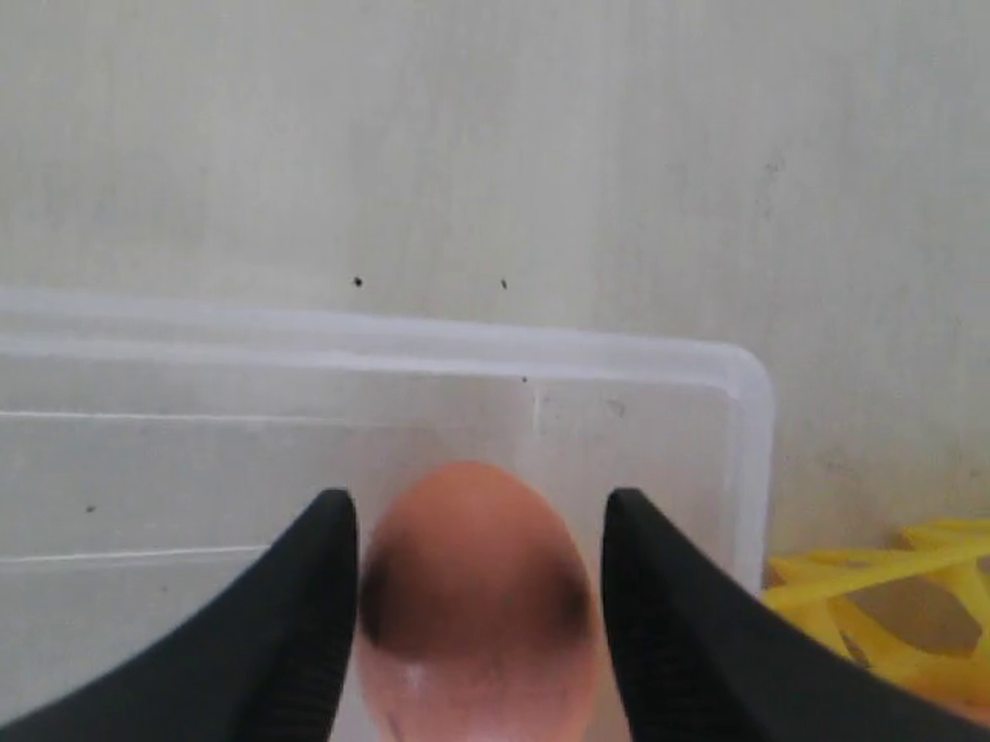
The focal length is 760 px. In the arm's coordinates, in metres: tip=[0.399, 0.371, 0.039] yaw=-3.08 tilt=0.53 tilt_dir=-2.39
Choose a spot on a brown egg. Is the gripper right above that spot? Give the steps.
Brown egg: pixel (480, 614)
Spot straight below the gripper: (489, 541)
Gap right in the picture ≈ -0.005 m
Gap up in the picture ≈ -0.008 m
Picture right, in the arm's axes = (cos(yaw), sin(yaw)) = (cos(-3.08), sin(-3.08)) = (-0.998, -0.062)
Picture up, in the arm's axes = (-sin(yaw), cos(yaw)) = (0.062, -0.998)
Move = gap right × picture right + gap up × picture up = -0.005 × (-0.998, -0.062) + (-0.008) × (0.062, -0.998) = (0.004, 0.008) m
Target = tip + move = (0.399, 0.371) + (0.004, 0.008) = (0.403, 0.379) m
Length of the move = √(0.004² + 0.008²) = 0.009 m
Lined up (within 0.02 m)? 0.009 < 0.02, so yes
